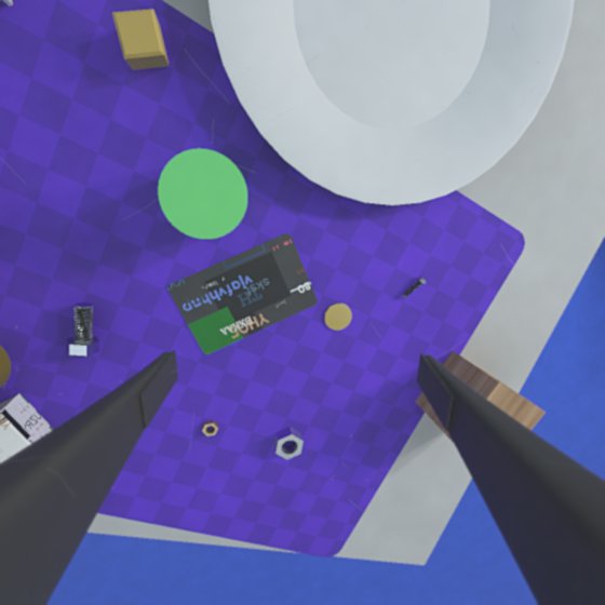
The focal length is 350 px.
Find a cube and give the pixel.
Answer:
(140, 39)

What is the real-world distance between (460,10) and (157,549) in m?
1.81

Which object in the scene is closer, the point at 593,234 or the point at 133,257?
the point at 133,257

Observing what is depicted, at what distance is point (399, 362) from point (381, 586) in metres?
2.03

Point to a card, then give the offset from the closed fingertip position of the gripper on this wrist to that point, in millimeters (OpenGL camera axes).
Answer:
[244,294], offset (-37, 28, -112)

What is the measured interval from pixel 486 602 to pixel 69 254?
2705 millimetres

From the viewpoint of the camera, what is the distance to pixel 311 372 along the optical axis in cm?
26.4

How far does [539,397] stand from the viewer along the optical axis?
5.278 feet

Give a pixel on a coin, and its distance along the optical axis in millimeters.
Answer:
(337,316), 253 millimeters

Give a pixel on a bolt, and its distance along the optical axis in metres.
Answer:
[414, 286], 0.256 metres

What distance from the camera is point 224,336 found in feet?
0.79

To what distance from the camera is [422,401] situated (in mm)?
284

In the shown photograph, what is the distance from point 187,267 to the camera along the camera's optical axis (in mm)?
224

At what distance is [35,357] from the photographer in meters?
0.22

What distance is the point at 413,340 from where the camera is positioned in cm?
27.4

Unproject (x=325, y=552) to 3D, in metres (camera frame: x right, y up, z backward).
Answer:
(0.021, -0.225, -0.319)

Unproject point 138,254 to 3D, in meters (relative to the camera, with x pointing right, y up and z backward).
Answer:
(-0.100, 0.029, -0.217)

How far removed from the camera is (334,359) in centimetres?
26.5

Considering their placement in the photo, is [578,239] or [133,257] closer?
[133,257]

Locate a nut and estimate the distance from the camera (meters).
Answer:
(212, 430), 0.259 meters

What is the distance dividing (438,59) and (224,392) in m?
0.26

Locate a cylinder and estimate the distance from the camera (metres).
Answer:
(202, 193), 0.170 metres

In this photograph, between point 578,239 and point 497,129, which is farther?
point 578,239
